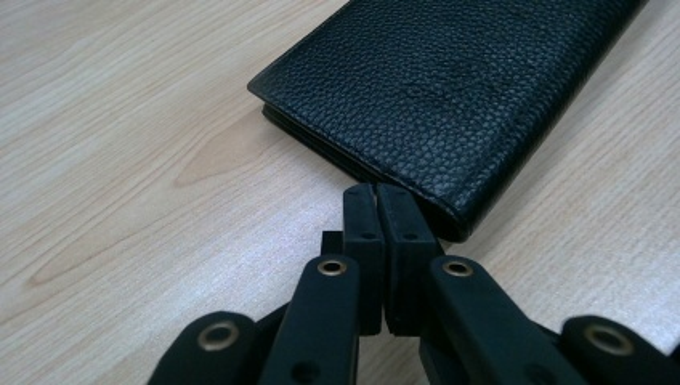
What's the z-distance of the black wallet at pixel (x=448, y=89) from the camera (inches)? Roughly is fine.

Roughly 4 in from the viewpoint.

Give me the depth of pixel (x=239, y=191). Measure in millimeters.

Estimated at 130 mm.

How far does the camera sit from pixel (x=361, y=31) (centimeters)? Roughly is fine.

Its depth is about 13 cm.

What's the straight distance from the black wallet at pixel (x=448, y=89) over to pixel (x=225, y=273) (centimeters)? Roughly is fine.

That's roughly 9 cm.

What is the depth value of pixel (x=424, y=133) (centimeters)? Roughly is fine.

Its depth is about 9 cm.

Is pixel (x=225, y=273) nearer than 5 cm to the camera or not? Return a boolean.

False

